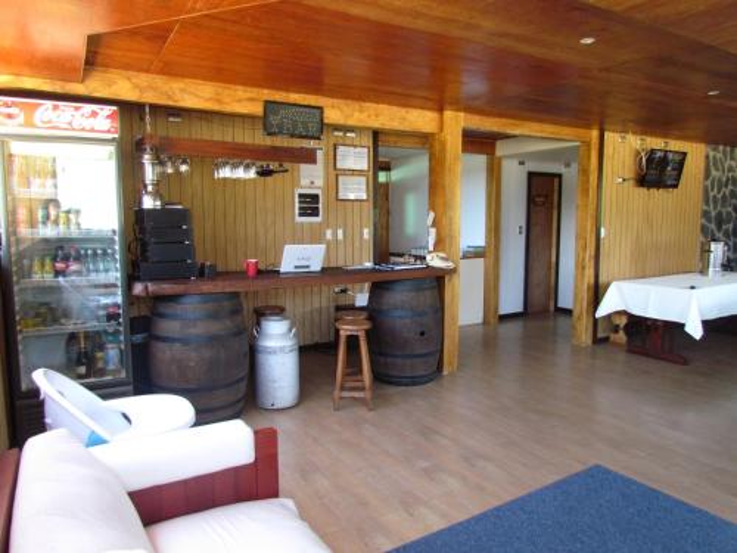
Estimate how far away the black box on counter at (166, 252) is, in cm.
343.9
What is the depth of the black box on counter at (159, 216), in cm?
342.4
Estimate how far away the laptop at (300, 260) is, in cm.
406.2
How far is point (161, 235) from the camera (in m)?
3.423
